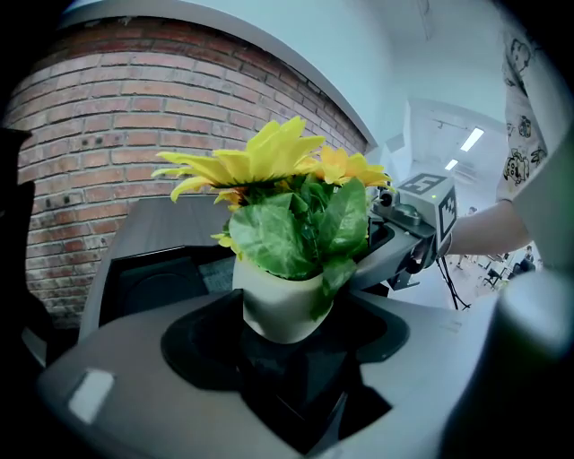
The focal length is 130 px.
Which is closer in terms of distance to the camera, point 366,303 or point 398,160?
point 366,303

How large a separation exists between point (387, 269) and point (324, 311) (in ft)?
0.22

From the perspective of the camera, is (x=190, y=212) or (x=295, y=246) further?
(x=190, y=212)

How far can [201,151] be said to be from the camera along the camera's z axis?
411 mm

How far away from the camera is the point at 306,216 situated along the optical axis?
0.08 meters

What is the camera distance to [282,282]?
0.07m

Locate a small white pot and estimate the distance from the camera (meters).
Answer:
[278, 308], 0.074 meters

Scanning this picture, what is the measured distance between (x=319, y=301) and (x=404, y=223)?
0.14 meters

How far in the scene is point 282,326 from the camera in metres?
0.08

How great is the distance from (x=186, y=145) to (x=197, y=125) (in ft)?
0.27

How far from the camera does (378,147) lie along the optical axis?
1.11 meters

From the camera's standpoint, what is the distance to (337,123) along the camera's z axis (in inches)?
31.36

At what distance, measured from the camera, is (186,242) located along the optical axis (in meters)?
0.21

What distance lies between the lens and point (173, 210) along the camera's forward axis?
0.32 meters

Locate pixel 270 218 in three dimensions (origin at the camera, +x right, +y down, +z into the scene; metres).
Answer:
(-0.010, -0.004, 0.073)

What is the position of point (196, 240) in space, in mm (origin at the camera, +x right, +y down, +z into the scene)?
(-177, 29, 230)

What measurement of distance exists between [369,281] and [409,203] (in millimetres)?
122

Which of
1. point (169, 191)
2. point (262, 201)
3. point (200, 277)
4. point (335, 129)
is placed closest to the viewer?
point (262, 201)
